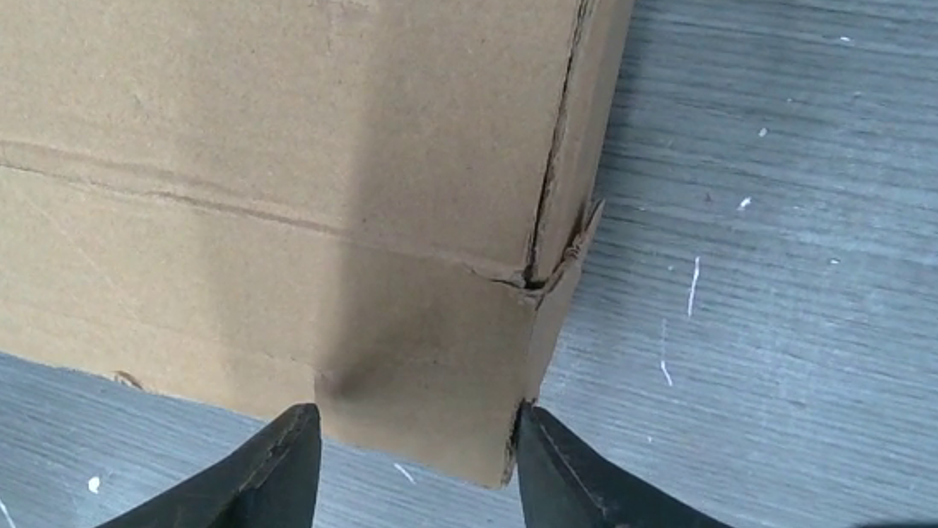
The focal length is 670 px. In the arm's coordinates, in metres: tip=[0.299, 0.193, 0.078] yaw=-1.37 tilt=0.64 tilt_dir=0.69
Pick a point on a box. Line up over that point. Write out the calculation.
Box: pixel (226, 88)
Going straight down, the gripper lands at: (411, 414)
Offset right in the image ≈ -0.036 m
Offset up in the image ≈ 0.069 m
Image right, in the arm's axes = (cos(yaw), sin(yaw)) = (cos(-1.37), sin(-1.37)) = (0.199, -0.980)
Image up, in the arm's axes = (-sin(yaw), cos(yaw)) = (0.980, 0.199)
Move = offset right × image right + offset up × image up = -0.036 × (0.199, -0.980) + 0.069 × (0.980, 0.199) = (0.060, 0.049) m
New position = tip + move = (0.299, 0.193) + (0.060, 0.049) = (0.359, 0.242) m
Distance to move = √(0.060² + 0.049²) = 0.077 m
Lined up already (within 0.02 m)? 0.077 ≥ 0.02, so no
